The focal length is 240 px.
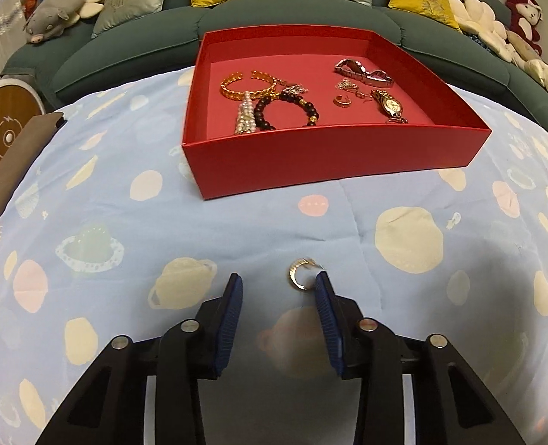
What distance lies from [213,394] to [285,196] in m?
0.13

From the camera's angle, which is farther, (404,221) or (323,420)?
(404,221)

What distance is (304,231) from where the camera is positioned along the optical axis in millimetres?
144

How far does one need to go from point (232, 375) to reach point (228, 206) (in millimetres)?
102

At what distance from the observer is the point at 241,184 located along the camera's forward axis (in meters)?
0.15

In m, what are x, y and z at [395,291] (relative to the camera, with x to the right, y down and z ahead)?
(0.071, 0.040, 0.123)

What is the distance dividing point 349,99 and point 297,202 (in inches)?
5.54

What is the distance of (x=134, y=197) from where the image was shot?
0.16 metres

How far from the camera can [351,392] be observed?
0.10m

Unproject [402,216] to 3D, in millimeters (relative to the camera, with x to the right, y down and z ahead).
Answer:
(88, -4, 147)

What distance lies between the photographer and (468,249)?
0.13 m

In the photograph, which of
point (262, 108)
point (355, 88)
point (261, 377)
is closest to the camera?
point (261, 377)

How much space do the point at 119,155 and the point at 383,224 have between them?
0.23 meters

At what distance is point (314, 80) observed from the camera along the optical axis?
0.781ft

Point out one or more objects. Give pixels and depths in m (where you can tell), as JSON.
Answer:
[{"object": "small ring", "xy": [342, 103]}, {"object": "dark bead bracelet", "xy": [286, 110]}, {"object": "gold bangle", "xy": [245, 85]}, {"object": "brown card", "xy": [19, 162]}, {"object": "red tray", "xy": [333, 162], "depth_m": 0.145}, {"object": "small gold ring-like earring", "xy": [301, 274]}]

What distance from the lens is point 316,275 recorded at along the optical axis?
120 mm

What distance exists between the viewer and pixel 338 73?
0.821 ft

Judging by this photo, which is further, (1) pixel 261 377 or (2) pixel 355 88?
(2) pixel 355 88
